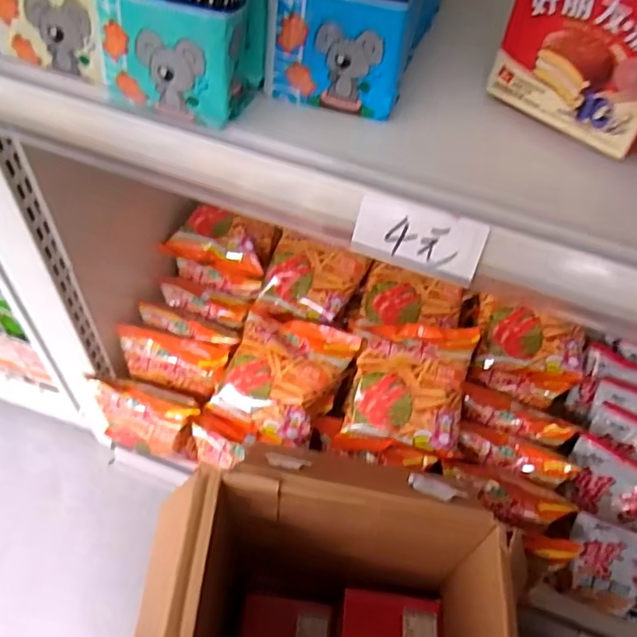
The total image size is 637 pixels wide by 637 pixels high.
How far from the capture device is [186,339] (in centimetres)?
70.6

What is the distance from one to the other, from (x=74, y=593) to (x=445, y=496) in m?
0.53

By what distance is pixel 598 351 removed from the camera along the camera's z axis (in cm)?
72.8

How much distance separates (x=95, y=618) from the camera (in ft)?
2.40

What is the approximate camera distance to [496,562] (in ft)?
1.54

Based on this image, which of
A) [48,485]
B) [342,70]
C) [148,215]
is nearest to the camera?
[342,70]

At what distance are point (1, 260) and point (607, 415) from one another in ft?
2.29

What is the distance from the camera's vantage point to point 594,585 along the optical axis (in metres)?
0.64

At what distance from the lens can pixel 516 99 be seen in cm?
39.0

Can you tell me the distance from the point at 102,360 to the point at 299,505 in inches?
12.67

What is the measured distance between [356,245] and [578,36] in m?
0.18

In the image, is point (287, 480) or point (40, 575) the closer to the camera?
point (287, 480)

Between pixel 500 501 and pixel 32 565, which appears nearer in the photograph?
pixel 500 501

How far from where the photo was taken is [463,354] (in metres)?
0.64

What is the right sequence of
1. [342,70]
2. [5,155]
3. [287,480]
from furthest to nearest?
[287,480], [5,155], [342,70]

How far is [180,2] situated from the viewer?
1.030 feet

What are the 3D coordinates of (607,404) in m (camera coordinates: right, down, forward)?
(0.349, 0.104, 0.709)

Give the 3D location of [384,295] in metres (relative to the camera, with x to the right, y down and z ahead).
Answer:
(0.081, -0.028, 0.711)

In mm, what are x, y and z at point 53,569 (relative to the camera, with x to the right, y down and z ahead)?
(-349, 332, 773)

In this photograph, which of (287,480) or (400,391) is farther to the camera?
(400,391)

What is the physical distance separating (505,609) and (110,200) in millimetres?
569

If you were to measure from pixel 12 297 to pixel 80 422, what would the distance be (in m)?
0.26

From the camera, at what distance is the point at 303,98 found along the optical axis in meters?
0.38
